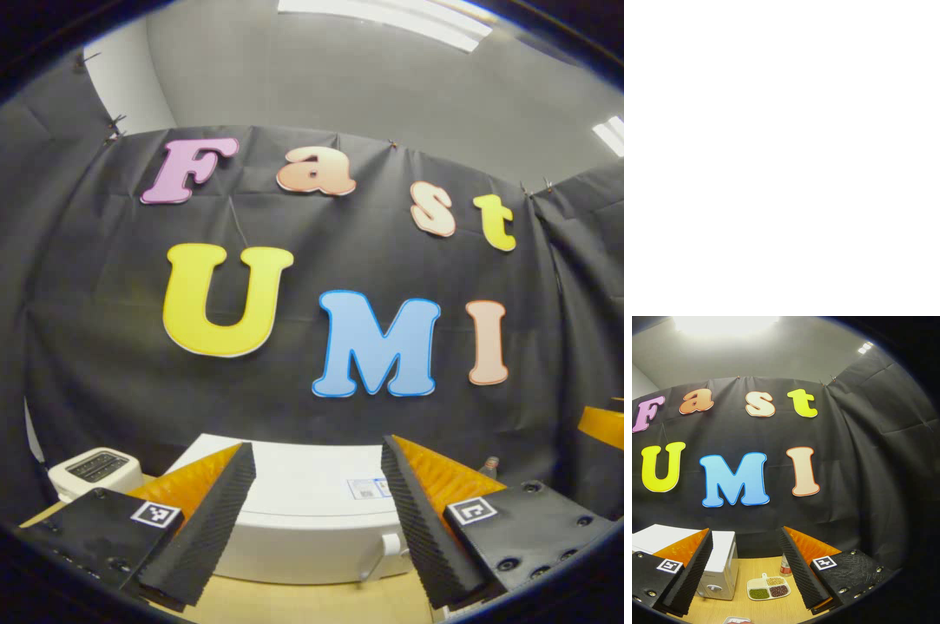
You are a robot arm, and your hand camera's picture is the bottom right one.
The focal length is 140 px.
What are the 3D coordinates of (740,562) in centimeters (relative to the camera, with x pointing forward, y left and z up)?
(51.1, 18.0, -53.1)

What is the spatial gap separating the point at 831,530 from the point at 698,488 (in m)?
0.813

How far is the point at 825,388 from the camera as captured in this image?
0.890 metres

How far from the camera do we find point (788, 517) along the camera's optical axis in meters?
0.706

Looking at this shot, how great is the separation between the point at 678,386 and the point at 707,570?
3.865 ft

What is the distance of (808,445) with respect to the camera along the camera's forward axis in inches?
31.31

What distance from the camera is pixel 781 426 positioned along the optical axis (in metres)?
0.762

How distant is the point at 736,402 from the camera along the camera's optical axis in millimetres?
693

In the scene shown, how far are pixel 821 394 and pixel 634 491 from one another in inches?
59.10

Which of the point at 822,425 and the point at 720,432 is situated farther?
the point at 822,425

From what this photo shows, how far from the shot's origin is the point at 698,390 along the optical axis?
60.8 cm

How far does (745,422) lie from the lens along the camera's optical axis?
0.696 m

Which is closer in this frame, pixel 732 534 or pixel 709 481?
pixel 732 534

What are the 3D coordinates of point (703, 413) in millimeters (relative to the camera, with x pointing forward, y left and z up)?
(613, 445, 380)

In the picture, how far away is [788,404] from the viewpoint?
798 mm

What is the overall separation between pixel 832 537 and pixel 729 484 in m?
0.722

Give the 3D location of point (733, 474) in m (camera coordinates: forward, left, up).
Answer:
(0.648, 0.264, -0.023)

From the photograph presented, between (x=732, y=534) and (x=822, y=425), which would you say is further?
(x=822, y=425)

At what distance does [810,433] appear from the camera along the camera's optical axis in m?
0.811

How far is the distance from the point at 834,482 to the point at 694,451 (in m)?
0.814

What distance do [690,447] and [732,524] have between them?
0.521m
